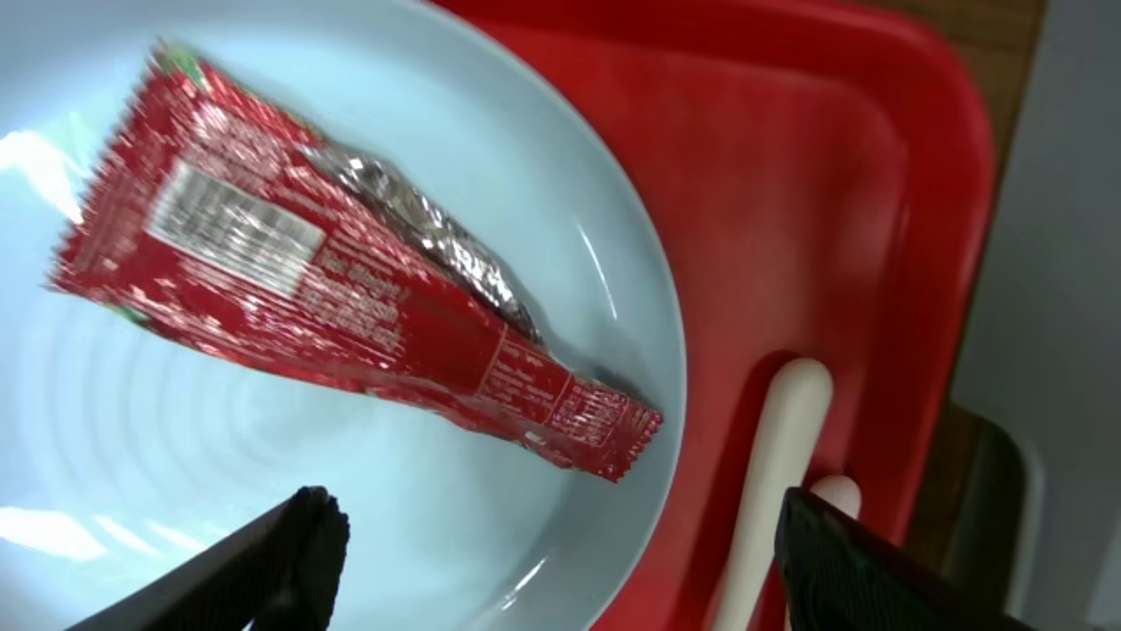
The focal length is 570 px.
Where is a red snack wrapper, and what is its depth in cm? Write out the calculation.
Pixel: (223, 244)
Edges: (103, 161), (661, 419)
Size in the image = sqrt((661 - 103)**2 + (419 - 161)**2) = 615 px
True size ~ 13.8 cm
Depth = focal length * true size / size in the image = 570 * 13.8 / 615 = 12.8 cm
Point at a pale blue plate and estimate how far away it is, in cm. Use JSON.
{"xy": [162, 440], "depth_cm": 13.4}
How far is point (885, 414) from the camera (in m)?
0.18
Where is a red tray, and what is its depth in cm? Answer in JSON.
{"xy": [789, 120], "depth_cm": 15.6}
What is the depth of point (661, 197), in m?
0.15
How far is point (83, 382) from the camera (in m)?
0.13
